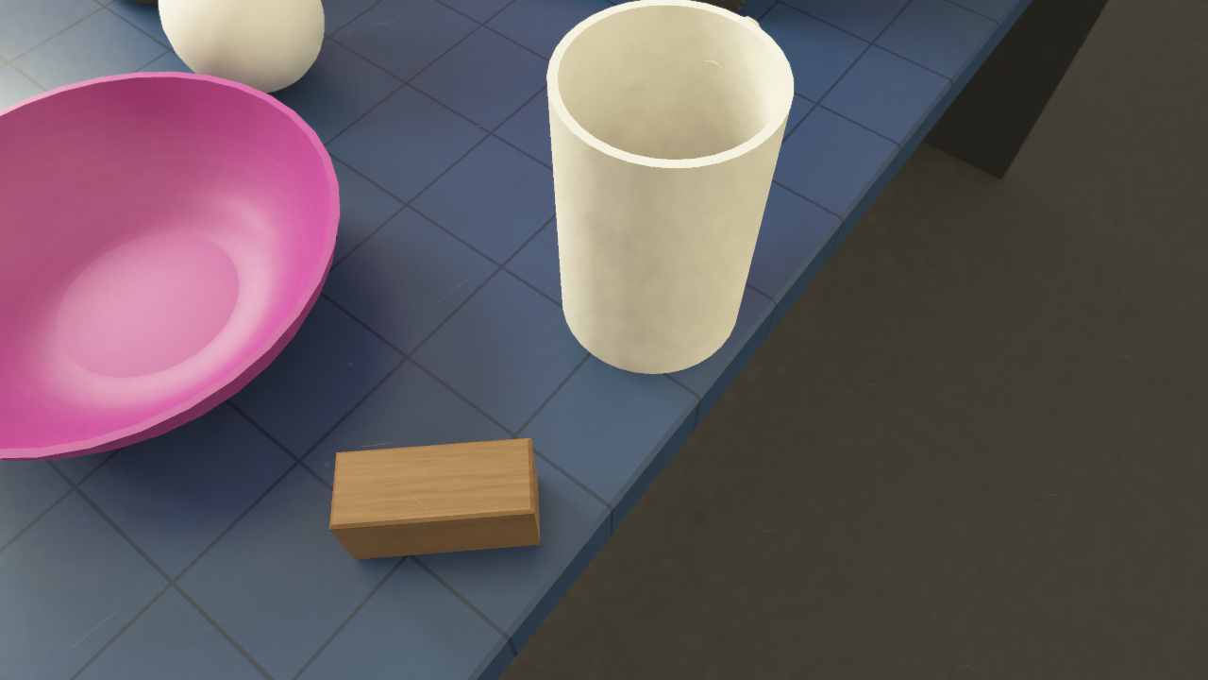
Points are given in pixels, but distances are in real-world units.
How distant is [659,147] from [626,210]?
7.7 centimetres

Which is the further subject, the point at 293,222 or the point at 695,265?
the point at 293,222

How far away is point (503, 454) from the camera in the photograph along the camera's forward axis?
25.7 cm

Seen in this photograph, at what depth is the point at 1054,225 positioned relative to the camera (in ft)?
3.756

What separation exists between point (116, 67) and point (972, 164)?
1.118 metres

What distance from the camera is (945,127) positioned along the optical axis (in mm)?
1187

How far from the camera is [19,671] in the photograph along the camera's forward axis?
0.254m

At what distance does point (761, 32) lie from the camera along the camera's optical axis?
24.5cm

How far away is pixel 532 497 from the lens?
251 mm

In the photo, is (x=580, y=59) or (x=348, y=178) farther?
(x=348, y=178)

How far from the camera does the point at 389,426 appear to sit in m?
0.297

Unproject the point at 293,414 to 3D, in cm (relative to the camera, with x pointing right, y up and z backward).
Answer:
(-11.2, -2.7, -30.0)

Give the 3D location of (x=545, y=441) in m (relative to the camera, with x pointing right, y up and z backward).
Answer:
(-0.021, -0.036, -0.294)

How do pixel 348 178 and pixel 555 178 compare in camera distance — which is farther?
pixel 348 178

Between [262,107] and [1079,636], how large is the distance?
0.912 m

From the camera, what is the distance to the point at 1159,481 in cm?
94.7

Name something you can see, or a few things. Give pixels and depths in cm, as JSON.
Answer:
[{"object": "block", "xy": [436, 499], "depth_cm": 25.0}, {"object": "bowl", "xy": [150, 254], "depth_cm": 33.3}]

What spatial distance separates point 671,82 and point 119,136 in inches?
8.99
